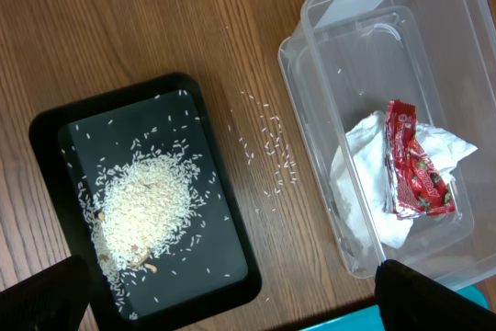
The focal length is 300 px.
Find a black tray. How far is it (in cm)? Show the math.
Location: (196, 293)
Endpoints: (64, 235), (229, 181)
Apparent size = √((229 − 64)² + (235 − 181)²) = 174 px
Actual size ≈ 19.3 cm
Depth = focal length × actual size / apparent size = 300 × 19.3 / 174 = 33.3 cm
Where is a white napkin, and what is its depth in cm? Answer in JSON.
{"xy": [445, 147], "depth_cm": 34.4}
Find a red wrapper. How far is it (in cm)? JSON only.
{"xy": [419, 196], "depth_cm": 33.2}
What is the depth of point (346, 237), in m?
0.38
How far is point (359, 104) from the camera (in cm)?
38.4
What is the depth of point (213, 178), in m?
0.37
